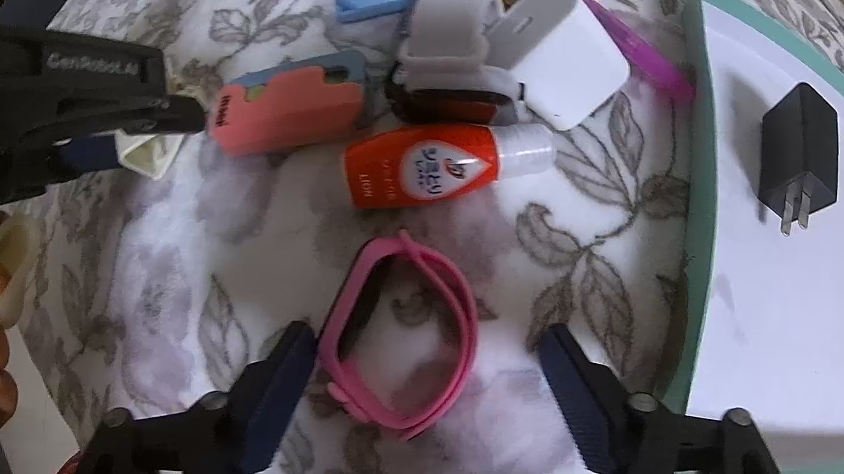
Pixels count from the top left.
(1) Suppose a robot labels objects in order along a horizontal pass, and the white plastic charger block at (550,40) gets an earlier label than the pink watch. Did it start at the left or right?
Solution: Right.
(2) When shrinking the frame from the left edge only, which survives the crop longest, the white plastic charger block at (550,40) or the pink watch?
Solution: The white plastic charger block.
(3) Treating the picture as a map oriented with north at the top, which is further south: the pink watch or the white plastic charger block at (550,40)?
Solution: The pink watch.
